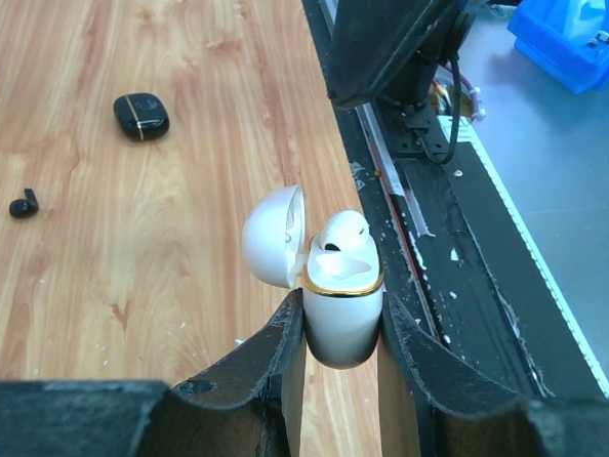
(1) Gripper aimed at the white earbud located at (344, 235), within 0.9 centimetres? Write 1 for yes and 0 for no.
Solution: 0
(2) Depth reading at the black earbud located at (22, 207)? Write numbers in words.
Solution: Thirty-four centimetres
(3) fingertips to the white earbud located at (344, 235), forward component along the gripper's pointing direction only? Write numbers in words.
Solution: One centimetre
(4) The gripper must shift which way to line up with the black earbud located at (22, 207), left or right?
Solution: Left
